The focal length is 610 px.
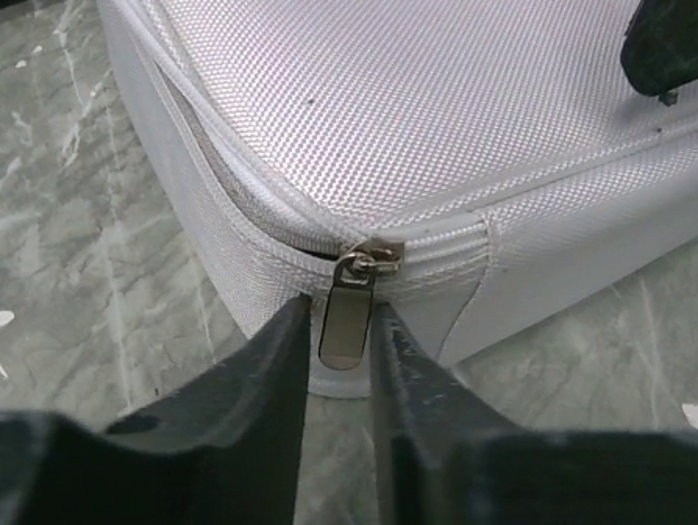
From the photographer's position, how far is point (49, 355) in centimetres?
20.3

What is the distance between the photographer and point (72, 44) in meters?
0.272

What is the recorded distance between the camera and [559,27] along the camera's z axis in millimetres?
172

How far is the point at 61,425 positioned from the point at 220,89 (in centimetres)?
11.6

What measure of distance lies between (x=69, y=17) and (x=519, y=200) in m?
0.238

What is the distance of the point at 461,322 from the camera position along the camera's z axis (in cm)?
17.8

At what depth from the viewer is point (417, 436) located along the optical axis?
0.235ft

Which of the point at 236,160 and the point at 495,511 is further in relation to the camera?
the point at 236,160

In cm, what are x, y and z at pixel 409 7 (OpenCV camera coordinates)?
(1.7, -7.1, 16.7)

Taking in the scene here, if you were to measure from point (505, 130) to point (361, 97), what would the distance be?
0.037m

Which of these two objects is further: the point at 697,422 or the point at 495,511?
the point at 697,422

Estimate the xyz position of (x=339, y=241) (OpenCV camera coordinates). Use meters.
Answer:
(-0.002, -0.005, 0.133)

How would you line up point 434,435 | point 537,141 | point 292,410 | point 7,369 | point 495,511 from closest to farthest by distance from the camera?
point 495,511 → point 434,435 → point 292,410 → point 537,141 → point 7,369

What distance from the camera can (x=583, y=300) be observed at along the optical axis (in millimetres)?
236

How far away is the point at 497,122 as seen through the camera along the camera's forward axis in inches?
5.93

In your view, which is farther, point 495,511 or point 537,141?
point 537,141

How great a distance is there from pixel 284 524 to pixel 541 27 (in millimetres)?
145

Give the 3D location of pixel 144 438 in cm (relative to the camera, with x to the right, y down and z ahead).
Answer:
(-2.3, 2.0, 6.9)

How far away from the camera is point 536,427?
210mm

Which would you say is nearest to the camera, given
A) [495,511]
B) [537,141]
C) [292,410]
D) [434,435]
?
[495,511]

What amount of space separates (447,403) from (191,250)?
0.529 ft

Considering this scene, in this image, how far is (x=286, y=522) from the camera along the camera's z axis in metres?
0.124

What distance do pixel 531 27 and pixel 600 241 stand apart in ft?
0.211
